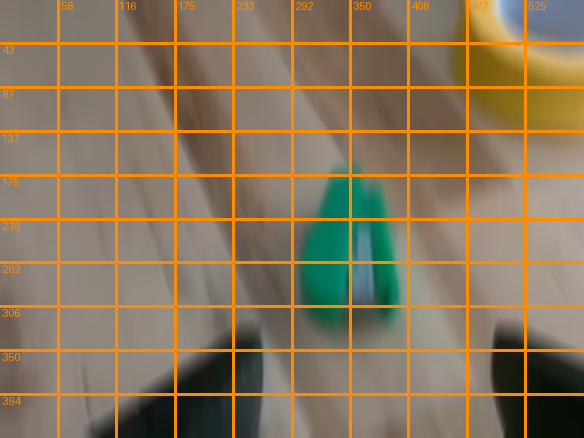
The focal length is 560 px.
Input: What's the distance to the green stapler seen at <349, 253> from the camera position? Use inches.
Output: 5.5
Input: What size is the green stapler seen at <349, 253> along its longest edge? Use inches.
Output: 1.5
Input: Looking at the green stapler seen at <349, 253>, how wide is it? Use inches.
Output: 0.9
